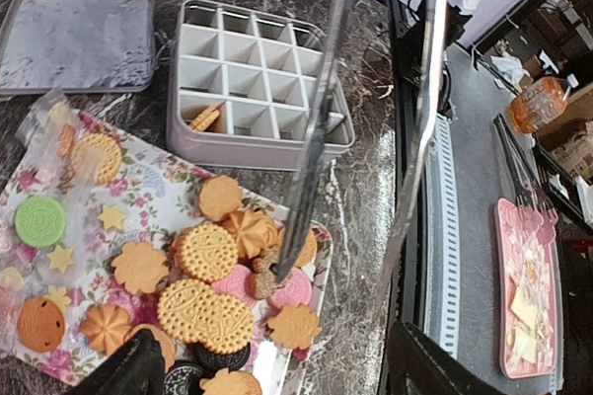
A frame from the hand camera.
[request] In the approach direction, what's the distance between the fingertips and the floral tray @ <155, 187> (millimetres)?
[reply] 197 millimetres.
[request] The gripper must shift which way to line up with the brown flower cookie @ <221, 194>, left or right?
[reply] Left, as far as I can tell.
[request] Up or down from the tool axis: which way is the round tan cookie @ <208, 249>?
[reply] In the gripper's frame, pointing straight at the round tan cookie @ <208, 249> requires the gripper to move down.
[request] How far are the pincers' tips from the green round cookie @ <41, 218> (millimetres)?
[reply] Estimated at 233 millimetres.
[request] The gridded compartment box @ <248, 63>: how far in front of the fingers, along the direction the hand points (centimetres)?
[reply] Around 32 centimetres to go.
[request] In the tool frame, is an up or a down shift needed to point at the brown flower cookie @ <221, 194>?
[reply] In the gripper's own frame, the vertical direction toward the brown flower cookie @ <221, 194> is down.
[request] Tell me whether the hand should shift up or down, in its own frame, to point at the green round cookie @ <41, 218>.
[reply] In the tool frame, the vertical direction toward the green round cookie @ <41, 218> is down.
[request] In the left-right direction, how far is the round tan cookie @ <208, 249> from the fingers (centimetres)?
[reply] 5 centimetres to the left, more or less.
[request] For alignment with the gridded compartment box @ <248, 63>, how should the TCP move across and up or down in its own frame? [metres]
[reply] In the tool frame, pointing the fingers straight at the gridded compartment box @ <248, 63> calls for a shift of 0.03 metres to the left and 0.04 metres up.
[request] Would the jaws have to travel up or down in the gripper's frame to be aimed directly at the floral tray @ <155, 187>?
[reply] In the gripper's own frame, pointing straight at the floral tray @ <155, 187> requires the gripper to move down.
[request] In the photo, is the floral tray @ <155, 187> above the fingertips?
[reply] Yes.
